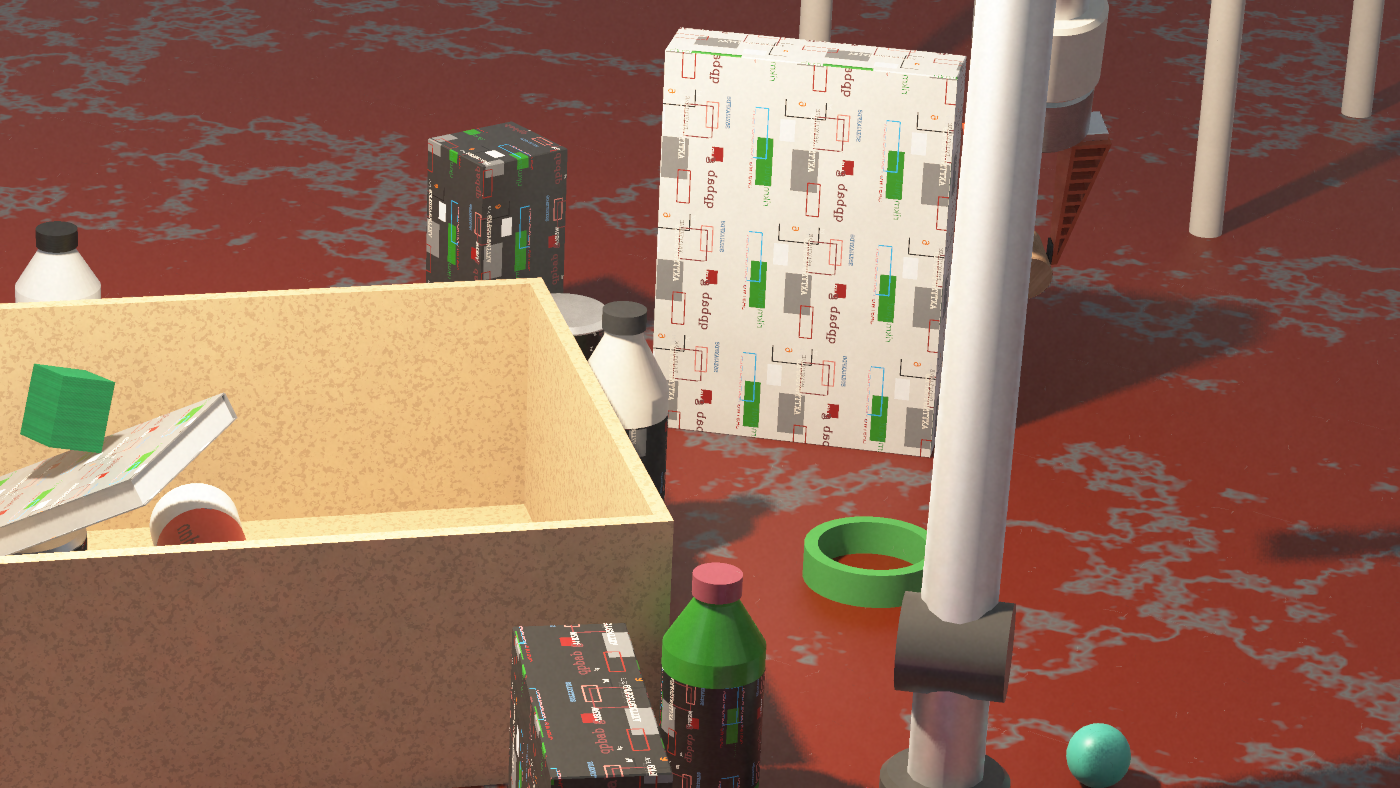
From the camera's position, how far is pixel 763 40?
109.41 inches

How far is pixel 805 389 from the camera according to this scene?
111.46 inches

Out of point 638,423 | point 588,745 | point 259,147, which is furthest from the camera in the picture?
point 259,147

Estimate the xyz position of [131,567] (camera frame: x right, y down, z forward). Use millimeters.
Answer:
(-330, 101, 2241)

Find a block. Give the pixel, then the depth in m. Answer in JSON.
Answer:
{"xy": [67, 408], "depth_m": 2.464}

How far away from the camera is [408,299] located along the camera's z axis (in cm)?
264.1

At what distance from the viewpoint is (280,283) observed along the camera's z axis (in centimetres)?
309.7

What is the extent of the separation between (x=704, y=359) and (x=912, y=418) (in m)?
0.158

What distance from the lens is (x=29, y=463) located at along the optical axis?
2623 mm

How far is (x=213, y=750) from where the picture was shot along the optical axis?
230.1cm

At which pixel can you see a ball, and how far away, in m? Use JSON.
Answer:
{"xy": [1098, 755], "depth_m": 2.360}

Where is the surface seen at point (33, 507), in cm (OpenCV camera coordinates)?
(-41.6, 7.1, 241.6)

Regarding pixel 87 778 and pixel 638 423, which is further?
pixel 638 423

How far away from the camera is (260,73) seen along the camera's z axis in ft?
11.734

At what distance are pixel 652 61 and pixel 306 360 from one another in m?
1.082

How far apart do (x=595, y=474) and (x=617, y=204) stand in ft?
2.773

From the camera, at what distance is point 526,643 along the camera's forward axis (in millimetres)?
2043

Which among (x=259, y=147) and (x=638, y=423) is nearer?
(x=638, y=423)

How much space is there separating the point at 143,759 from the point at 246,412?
40.9 cm
